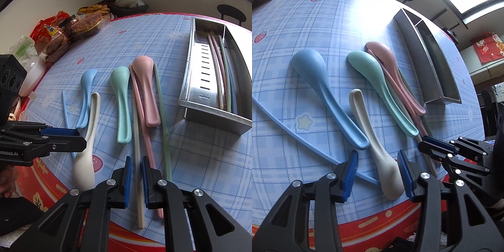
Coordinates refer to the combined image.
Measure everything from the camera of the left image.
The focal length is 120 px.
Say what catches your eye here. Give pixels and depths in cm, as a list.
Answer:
- pink chopstick (144, 124): 13.8 cm
- green chopstick (162, 120): 13.5 cm
- pink spoon (148, 93): 15.4 cm
- teal spoon (122, 108): 15.9 cm
- steel tray (195, 91): 13.7 cm
- table (223, 155): 9.6 cm

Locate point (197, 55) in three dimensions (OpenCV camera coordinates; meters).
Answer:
(0.126, -0.131, 0.159)

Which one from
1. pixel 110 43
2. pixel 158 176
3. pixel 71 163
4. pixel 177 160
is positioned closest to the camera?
pixel 158 176

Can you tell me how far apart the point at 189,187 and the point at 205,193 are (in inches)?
1.94

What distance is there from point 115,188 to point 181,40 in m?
0.292

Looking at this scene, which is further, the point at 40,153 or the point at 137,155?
the point at 137,155

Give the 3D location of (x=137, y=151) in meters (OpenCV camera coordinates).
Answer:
(0.012, 0.029, 0.133)

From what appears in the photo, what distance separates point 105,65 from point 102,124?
0.458 ft

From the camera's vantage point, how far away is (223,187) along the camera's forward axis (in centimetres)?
8.3

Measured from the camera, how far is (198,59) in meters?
0.154

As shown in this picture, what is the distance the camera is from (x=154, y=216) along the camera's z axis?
100 millimetres

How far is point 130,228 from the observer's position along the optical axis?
0.333 ft

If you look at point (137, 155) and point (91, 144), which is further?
point (91, 144)

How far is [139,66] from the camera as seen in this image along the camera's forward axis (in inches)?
6.60

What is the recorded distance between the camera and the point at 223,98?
11.6cm

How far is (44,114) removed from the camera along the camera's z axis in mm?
255

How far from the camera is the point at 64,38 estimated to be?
0.351 meters

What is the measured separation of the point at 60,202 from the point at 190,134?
0.139 m
